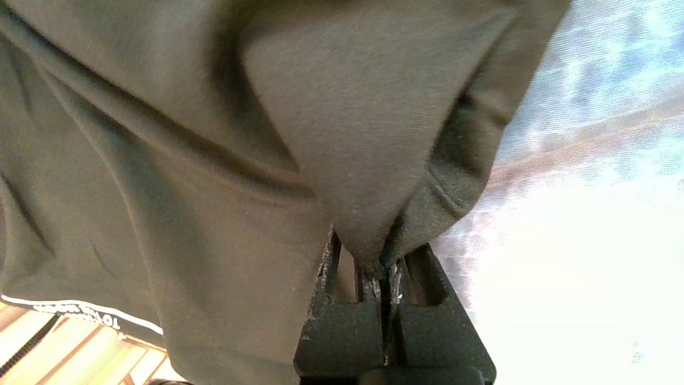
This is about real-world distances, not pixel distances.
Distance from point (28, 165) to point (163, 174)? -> ~7.2 centimeters
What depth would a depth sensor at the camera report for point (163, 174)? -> ~13.4 centimeters
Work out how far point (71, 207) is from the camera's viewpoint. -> ~16.0 centimeters
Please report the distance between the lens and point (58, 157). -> ~14.7 centimeters
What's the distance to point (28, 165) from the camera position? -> ~15.3 centimeters
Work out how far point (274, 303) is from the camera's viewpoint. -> ~14.1 centimeters
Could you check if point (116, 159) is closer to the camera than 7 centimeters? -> No
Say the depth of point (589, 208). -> ~9.5 centimeters
